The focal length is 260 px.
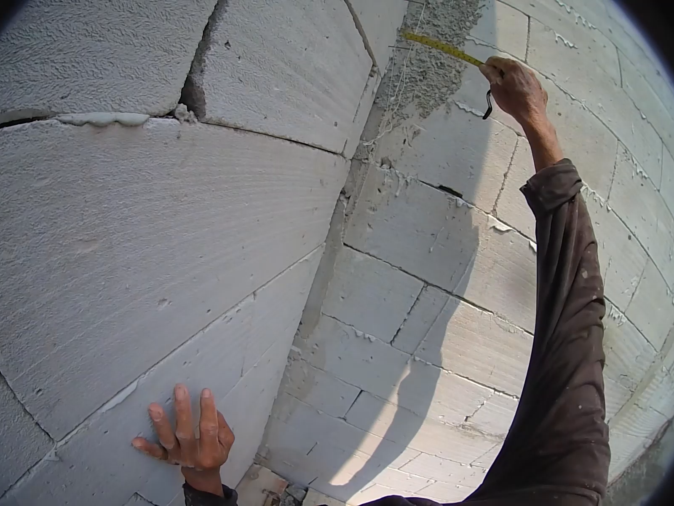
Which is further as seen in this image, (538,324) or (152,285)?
(538,324)

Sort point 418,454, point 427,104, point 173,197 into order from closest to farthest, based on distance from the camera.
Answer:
point 173,197, point 427,104, point 418,454

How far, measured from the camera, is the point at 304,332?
73.4 cm

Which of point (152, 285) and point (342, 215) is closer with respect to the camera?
point (152, 285)

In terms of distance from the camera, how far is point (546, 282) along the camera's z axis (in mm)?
247

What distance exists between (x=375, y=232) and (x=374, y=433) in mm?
741

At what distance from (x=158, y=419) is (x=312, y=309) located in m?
0.55

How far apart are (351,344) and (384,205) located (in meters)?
0.39

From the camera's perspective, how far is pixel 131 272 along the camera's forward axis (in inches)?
4.91

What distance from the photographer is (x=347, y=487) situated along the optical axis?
3.239ft

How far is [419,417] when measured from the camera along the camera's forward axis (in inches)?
27.66

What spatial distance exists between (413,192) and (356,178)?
0.418ft

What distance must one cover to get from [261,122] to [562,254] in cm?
35.5

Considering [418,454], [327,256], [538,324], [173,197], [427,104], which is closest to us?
[173,197]

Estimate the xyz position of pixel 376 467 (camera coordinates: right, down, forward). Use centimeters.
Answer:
(19.8, 94.7, 85.7)

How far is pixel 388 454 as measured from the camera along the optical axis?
2.661ft

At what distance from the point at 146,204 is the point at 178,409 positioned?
0.693ft

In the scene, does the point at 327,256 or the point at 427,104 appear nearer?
the point at 427,104

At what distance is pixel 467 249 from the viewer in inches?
20.80

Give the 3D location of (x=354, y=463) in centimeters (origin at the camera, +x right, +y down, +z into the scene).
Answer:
(9.8, 93.7, 88.3)

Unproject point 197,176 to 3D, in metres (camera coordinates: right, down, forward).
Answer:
(-0.095, -0.054, 0.155)

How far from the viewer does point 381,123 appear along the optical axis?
507 mm

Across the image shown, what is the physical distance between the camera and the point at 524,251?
485 mm
